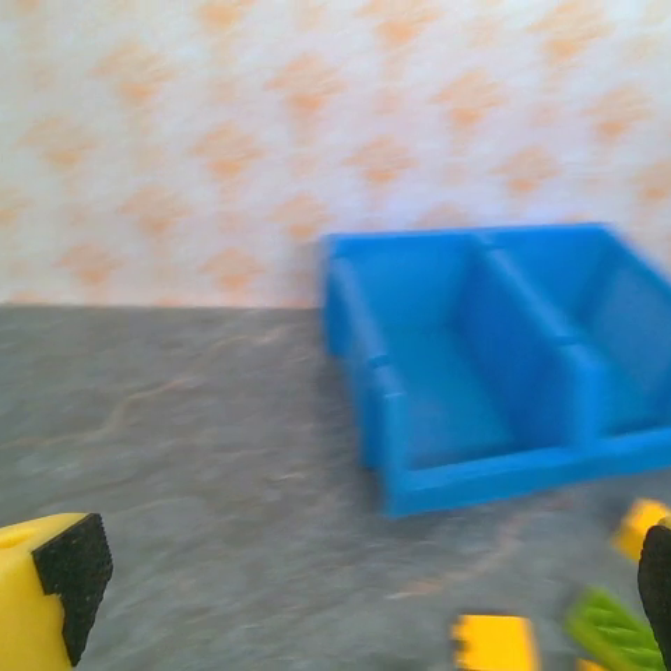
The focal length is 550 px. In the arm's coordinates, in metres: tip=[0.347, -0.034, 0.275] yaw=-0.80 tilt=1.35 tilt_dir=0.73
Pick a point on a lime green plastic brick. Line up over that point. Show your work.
Lime green plastic brick: at (621, 642)
Where the gripper would land: below the image
Offset right in the image ≈ 0.185 m
Offset up in the image ≈ 0.094 m
Image right, in the arm's axes = (cos(yaw), sin(yaw)) = (cos(-0.80), sin(-0.80)) = (0.697, -0.717)
Image up, in the arm's axes = (-sin(yaw), cos(yaw)) = (0.717, 0.697)
Move = offset right · image right + offset up · image up = 0.185 · (0.697, -0.717) + 0.094 · (0.717, 0.697) = (0.196, -0.067) m
New position = tip + move = (0.347, -0.034) + (0.196, -0.067) = (0.543, -0.101) m
Distance to move = √(0.196² + (-0.067)²) = 0.207 m
Lined up before the move (within 0.02 m)? 0.207 ≥ 0.02, so no
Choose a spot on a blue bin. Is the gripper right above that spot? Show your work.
Blue bin: at (519, 359)
Where the gripper would land: below the image
Offset right in the image ≈ 0.147 m
Offset up in the image ≈ 0.295 m
Image right, in the arm's axes = (cos(yaw), sin(yaw)) = (cos(-0.80), sin(-0.80)) = (0.697, -0.717)
Image up, in the arm's axes = (-sin(yaw), cos(yaw)) = (0.717, 0.697)
Move = offset right · image right + offset up · image up = 0.147 · (0.697, -0.717) + 0.295 · (0.717, 0.697) = (0.314, 0.100) m
New position = tip + move = (0.347, -0.034) + (0.314, 0.100) = (0.661, 0.066) m
Distance to move = √(0.314² + 0.100²) = 0.330 m
Lined up (within 0.02 m)? 0.330 ≥ 0.02, so no
